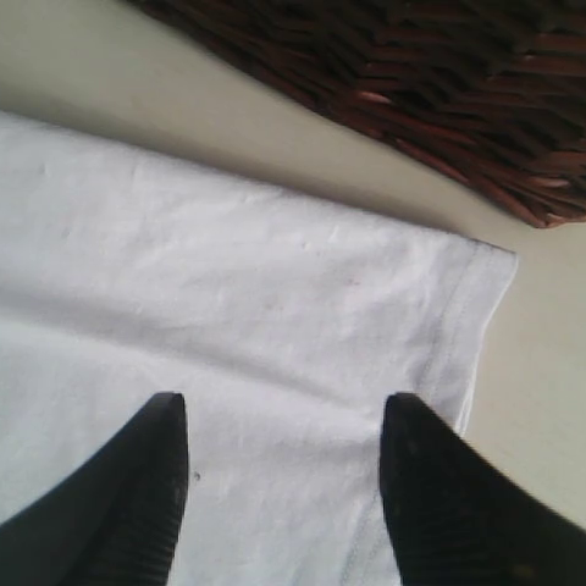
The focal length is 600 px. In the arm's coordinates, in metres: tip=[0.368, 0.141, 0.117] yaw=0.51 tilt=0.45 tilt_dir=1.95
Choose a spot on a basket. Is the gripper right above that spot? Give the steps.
Basket: at (537, 103)
Where the gripper would land: (252, 372)
Offset right in the image ≈ 0.087 m
Offset up in the image ≈ 0.094 m
Image right, in the arm's axes = (cos(yaw), sin(yaw)) = (cos(0.51), sin(0.51)) = (0.873, 0.488)
Image up, in the arm's axes = (-sin(yaw), cos(yaw)) = (-0.488, 0.873)
Move = offset right * image right + offset up * image up = 0.087 * (0.873, 0.488) + 0.094 * (-0.488, 0.873) = (0.030, 0.125) m
Goal = tip + move = (0.368, 0.141) + (0.030, 0.125) = (0.398, 0.266) m
Distance to move = sqrt(0.030^2 + 0.125^2) = 0.129 m
Lined up (within 0.02 m)? 0.129 >= 0.02, so no
